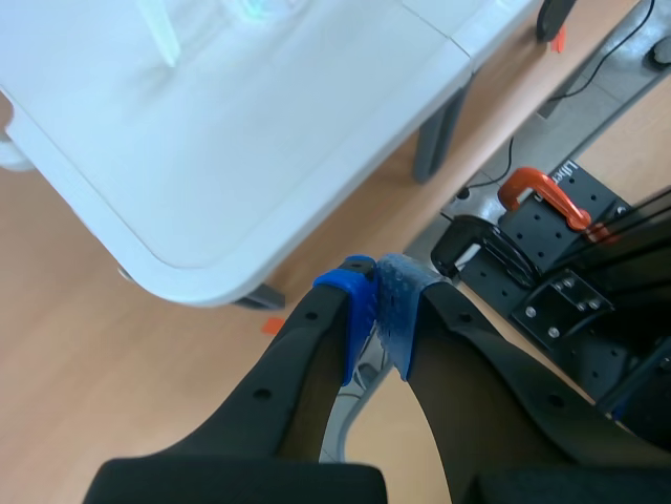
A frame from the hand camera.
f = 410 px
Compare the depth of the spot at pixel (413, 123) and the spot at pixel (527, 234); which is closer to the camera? spot at pixel (413, 123)
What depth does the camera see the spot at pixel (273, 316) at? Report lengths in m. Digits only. 0.493
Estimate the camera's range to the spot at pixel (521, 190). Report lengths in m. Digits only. 0.486
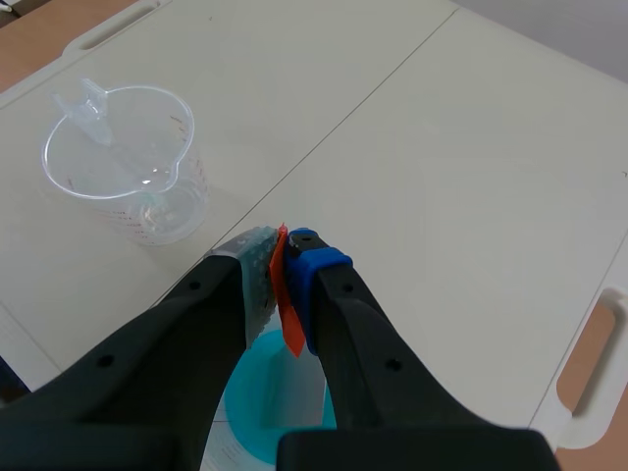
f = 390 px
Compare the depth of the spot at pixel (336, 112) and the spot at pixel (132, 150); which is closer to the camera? spot at pixel (132, 150)
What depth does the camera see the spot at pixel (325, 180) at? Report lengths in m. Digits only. 0.332
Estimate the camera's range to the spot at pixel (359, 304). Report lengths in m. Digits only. 0.082
